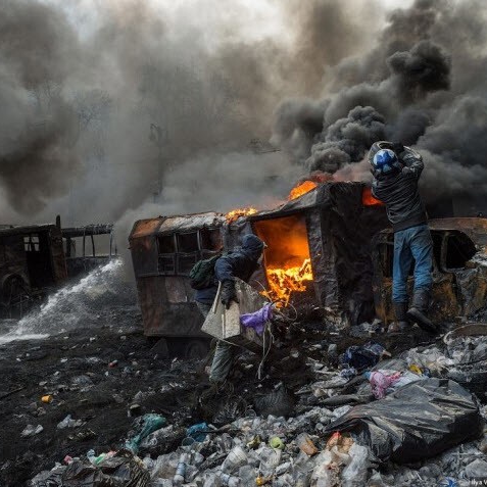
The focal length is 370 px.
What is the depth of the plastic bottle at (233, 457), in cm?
288.5
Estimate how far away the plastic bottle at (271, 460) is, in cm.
274.6
